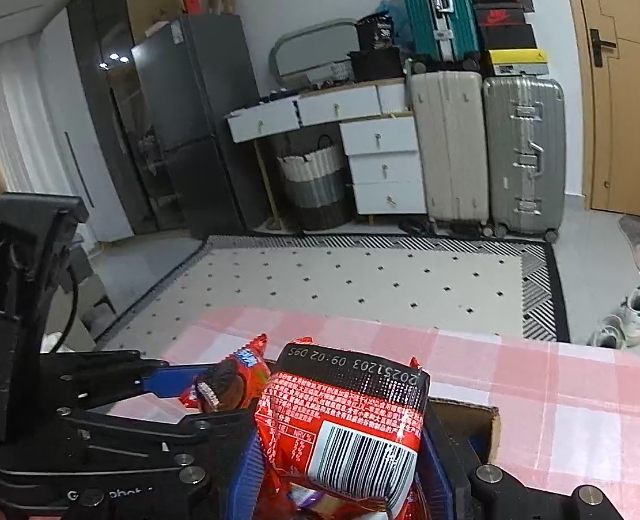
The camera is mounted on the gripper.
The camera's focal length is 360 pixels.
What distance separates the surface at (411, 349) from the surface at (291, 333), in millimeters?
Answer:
167
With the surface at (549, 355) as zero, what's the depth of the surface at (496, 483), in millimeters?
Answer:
-271
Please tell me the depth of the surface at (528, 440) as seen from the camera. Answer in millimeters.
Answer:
249
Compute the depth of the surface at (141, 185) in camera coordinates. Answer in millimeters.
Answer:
2605
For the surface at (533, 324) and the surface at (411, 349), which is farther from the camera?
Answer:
surface at (533, 324)
